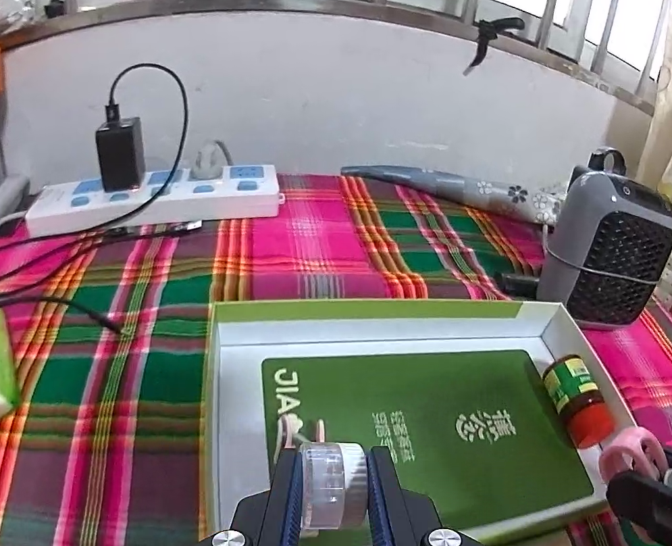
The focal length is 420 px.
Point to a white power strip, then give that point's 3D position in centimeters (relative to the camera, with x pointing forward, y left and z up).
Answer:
(161,205), at (35.2, 15.6, 6.6)

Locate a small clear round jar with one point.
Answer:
(331, 492)

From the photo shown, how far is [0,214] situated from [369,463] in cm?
54.1

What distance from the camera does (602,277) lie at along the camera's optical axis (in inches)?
10.66

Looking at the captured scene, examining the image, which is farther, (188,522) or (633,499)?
(188,522)

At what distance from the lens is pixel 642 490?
0.324 feet

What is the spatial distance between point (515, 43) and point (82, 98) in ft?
2.06

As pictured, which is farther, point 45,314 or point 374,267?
point 374,267

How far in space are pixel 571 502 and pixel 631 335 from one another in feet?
0.72

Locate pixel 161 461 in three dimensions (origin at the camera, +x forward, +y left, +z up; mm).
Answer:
(178, 88, -90)

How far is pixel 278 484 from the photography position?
9.4 centimetres

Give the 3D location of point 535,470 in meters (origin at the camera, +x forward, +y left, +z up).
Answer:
(0.197, -0.115, -0.107)

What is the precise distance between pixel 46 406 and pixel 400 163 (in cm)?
56.8

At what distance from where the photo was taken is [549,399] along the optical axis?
240 millimetres

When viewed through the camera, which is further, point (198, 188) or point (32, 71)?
point (32, 71)

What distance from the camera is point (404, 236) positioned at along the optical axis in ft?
1.28

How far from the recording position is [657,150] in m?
0.53

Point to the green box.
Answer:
[372,309]

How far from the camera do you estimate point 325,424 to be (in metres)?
0.21

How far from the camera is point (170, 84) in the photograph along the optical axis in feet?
1.61
